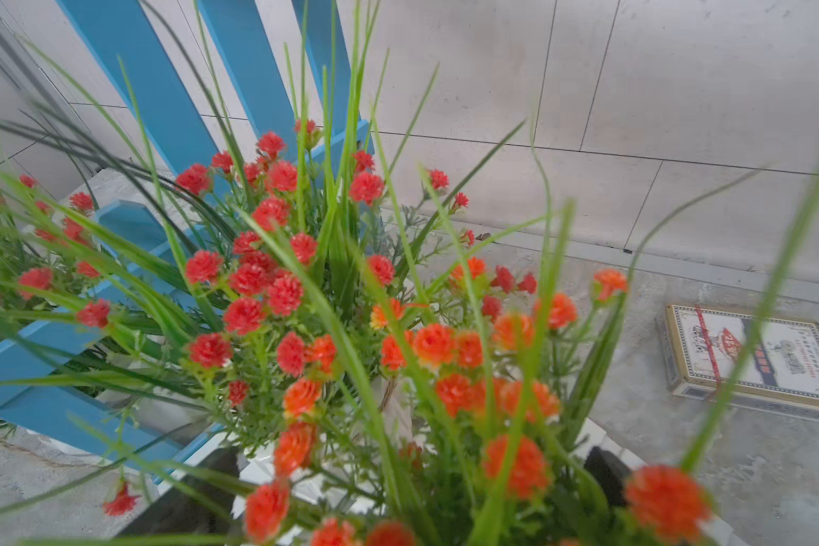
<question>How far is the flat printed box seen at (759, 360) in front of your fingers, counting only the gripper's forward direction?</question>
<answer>It's 113 millimeters.</answer>
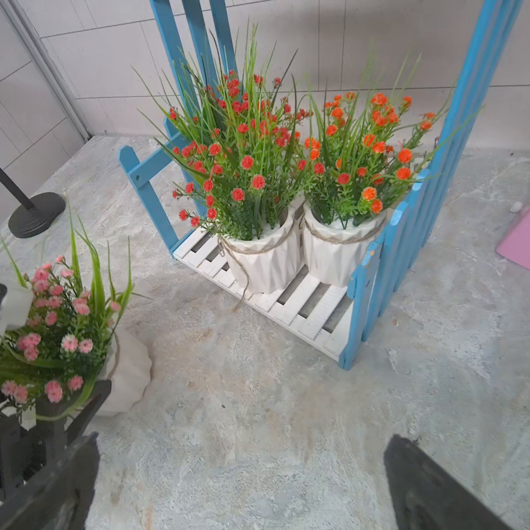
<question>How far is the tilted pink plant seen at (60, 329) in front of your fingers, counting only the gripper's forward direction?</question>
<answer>It's 164 millimeters.</answer>
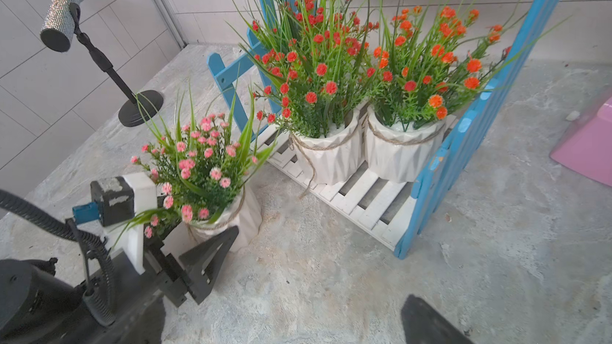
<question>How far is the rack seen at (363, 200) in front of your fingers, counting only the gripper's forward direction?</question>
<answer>It's 211 millimeters.</answer>
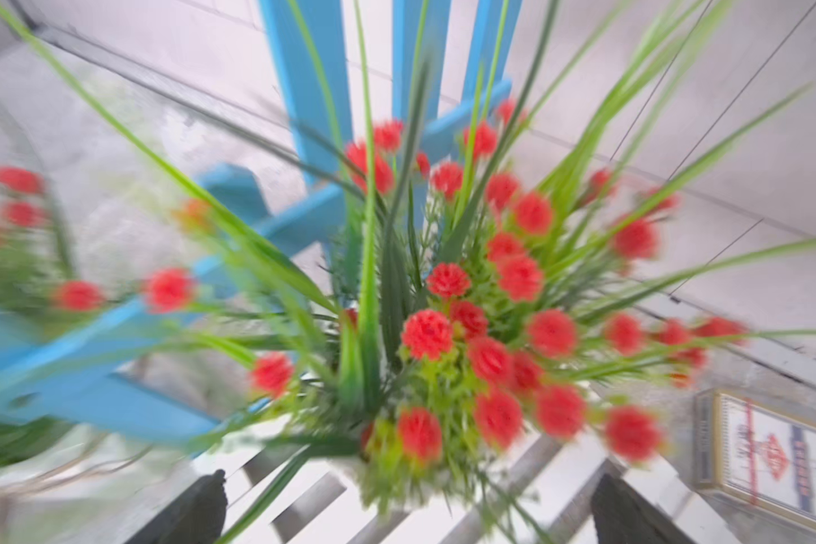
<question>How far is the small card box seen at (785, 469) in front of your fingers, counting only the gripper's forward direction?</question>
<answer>It's 89 millimeters.</answer>
